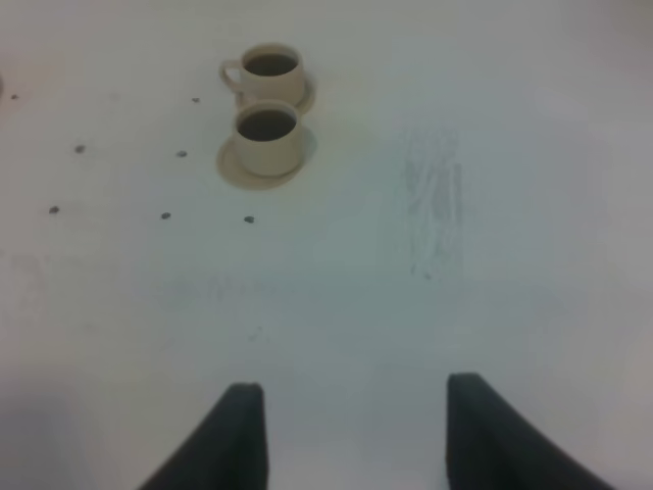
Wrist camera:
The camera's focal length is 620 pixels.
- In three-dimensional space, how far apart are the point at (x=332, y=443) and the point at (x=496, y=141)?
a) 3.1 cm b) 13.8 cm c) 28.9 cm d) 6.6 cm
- c) 28.9 cm
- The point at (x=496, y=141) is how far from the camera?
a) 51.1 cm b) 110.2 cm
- a) 51.1 cm
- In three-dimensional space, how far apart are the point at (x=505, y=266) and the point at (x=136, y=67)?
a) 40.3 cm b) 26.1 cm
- a) 40.3 cm
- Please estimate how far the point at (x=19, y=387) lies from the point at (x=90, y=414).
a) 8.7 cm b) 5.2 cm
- b) 5.2 cm
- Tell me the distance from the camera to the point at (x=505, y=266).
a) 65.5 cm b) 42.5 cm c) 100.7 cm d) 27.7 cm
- b) 42.5 cm
